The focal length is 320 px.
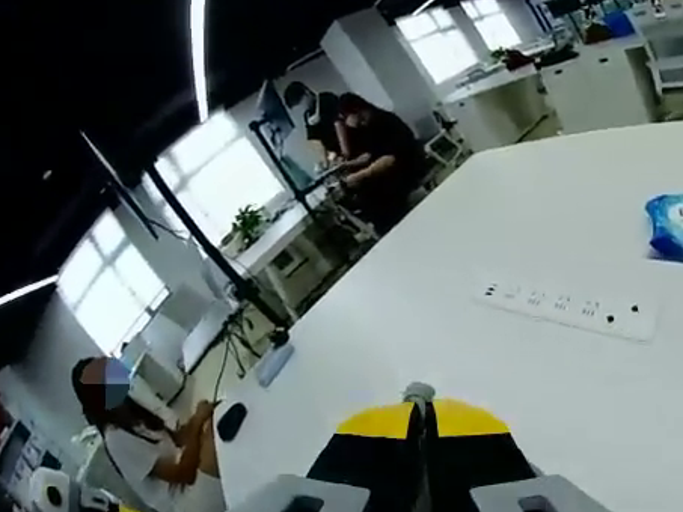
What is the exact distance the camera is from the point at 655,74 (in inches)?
41.43

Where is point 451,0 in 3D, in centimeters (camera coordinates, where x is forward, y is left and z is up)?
(447.3, -178.9, 505.4)

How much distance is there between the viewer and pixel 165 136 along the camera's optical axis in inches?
155.03

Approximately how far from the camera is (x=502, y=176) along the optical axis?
28.72 inches

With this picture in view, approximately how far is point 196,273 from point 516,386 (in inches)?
180.37

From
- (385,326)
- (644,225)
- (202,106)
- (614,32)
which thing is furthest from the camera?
(202,106)

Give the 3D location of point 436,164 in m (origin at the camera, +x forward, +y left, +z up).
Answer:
(2.162, -0.668, 0.667)

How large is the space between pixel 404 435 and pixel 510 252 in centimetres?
48.6

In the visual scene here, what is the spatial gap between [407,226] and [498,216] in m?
0.304

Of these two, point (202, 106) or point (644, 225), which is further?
point (202, 106)

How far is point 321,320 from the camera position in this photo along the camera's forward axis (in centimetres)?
75.1

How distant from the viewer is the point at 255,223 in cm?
312.2

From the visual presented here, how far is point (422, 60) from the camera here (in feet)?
14.794

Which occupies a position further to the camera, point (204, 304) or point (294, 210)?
point (294, 210)

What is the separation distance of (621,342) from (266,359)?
693 millimetres

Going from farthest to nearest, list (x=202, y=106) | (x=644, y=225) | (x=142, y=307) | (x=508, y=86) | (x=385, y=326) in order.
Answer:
1. (x=142, y=307)
2. (x=202, y=106)
3. (x=508, y=86)
4. (x=385, y=326)
5. (x=644, y=225)

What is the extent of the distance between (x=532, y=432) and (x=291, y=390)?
0.464 meters

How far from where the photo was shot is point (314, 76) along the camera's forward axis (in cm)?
456.3

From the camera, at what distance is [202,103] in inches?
133.50

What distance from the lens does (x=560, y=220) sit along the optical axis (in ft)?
1.469

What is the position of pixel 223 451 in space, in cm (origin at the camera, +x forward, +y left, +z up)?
(56.9, 28.2, -41.4)

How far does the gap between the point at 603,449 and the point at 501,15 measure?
24.719 ft

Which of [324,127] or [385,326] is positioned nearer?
[385,326]
